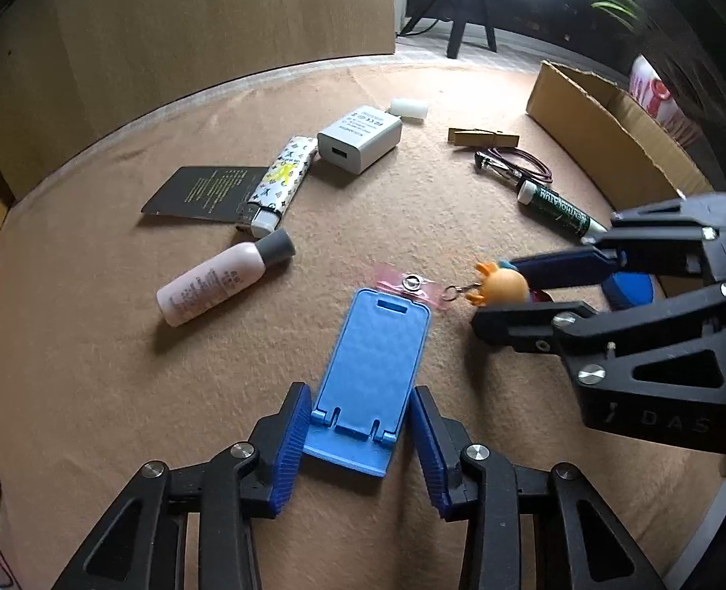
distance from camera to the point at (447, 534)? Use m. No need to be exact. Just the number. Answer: 0.10
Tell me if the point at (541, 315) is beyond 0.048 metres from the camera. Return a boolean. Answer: True
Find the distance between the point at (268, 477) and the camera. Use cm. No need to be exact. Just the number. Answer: 7
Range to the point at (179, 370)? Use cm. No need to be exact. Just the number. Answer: 13
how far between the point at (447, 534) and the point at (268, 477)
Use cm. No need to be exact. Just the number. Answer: 8
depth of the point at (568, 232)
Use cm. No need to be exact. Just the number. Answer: 17
